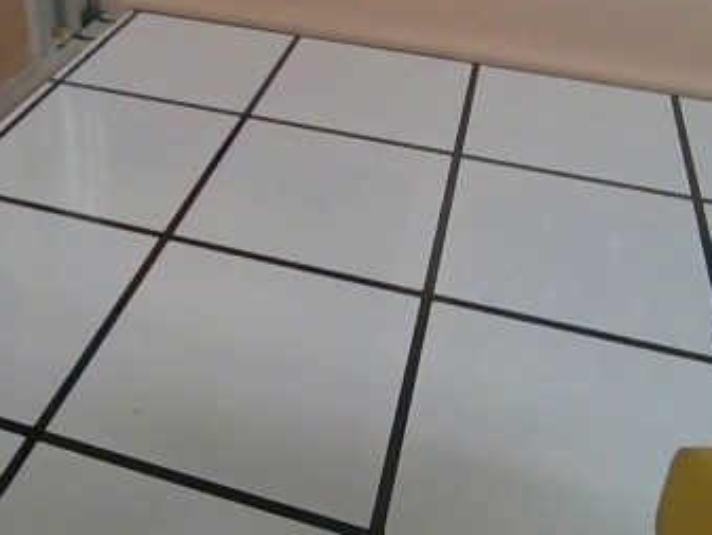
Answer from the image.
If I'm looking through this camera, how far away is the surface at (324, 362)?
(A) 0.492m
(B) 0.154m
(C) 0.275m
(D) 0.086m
C
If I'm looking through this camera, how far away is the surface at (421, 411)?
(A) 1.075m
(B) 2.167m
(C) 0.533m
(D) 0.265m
D
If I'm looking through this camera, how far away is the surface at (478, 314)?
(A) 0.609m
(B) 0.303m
B
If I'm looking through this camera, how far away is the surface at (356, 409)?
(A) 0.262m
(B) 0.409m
A
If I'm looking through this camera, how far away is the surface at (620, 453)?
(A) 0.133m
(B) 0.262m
B
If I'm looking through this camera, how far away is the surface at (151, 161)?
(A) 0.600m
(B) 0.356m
B
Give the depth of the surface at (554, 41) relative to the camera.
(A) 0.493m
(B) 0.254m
A
